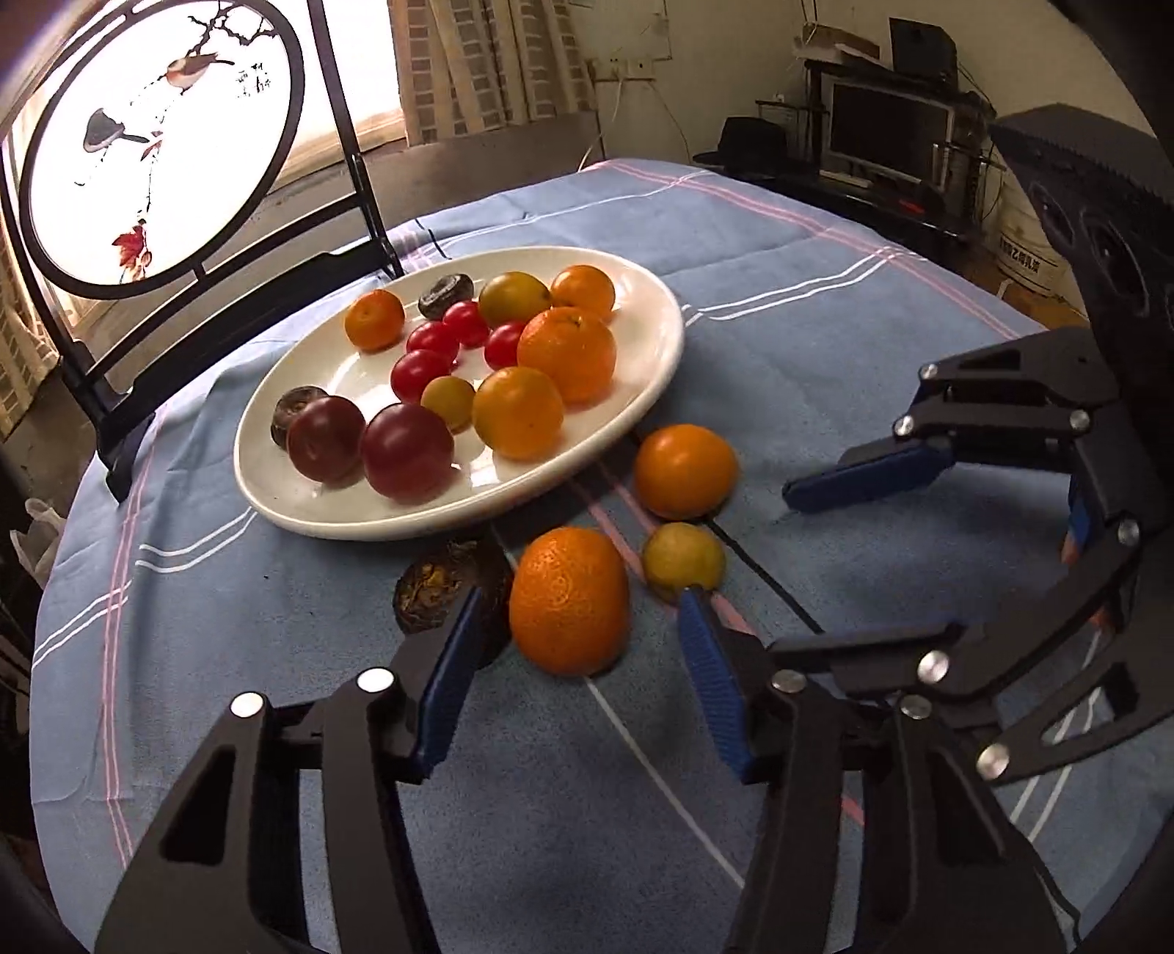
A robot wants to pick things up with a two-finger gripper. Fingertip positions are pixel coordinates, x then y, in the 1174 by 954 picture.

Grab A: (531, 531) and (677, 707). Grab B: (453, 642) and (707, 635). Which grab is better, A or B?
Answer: B

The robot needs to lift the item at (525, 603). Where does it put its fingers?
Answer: [[518, 713], [609, 530]]

